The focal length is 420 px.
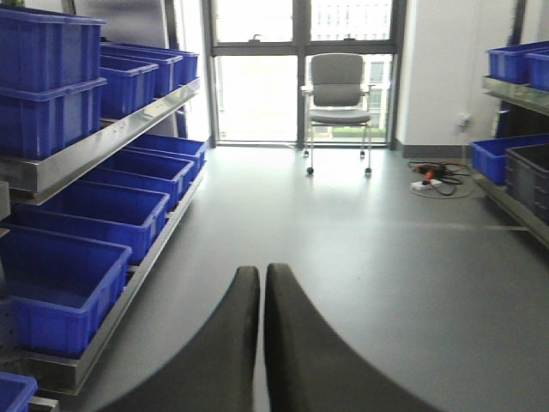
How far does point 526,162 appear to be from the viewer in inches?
77.82

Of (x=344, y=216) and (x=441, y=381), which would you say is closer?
(x=441, y=381)

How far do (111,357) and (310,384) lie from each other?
158.8cm

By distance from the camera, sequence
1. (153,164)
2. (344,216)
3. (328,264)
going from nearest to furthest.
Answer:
1. (328,264)
2. (153,164)
3. (344,216)

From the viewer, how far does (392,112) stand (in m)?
3.819

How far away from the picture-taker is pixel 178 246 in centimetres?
206.8

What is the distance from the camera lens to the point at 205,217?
2419 millimetres

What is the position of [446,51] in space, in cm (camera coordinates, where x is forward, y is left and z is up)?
(335.9, -143.1, 106.7)

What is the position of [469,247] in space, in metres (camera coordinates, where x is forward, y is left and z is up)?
(2.125, -1.021, -0.301)

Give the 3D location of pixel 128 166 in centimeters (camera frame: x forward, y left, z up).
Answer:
(223.6, 71.9, 11.2)

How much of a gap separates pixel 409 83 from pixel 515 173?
1.587 m

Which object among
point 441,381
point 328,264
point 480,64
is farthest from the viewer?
point 480,64

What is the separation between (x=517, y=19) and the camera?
2.420 metres

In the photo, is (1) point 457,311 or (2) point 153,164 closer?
(1) point 457,311

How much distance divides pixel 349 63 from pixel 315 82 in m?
0.309

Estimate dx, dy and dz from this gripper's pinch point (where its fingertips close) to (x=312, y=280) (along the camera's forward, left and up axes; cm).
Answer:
(171.5, -20.8, -37.3)

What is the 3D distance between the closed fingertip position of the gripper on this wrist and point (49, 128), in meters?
0.988

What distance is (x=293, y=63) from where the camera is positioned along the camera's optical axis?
150.72 inches

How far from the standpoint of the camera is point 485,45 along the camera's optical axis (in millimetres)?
3304

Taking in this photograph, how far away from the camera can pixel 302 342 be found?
8.0 cm

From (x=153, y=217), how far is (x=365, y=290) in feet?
3.079

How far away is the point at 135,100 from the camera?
1505mm

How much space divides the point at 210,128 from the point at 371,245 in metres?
2.195

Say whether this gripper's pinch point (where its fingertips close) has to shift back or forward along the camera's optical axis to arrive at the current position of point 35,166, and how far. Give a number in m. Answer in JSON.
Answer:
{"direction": "forward", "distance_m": 0.802}

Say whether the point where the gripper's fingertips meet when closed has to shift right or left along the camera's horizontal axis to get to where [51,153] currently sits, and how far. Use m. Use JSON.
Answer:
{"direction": "left", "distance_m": 0.499}

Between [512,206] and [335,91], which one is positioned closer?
[512,206]

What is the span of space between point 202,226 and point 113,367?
0.995 meters
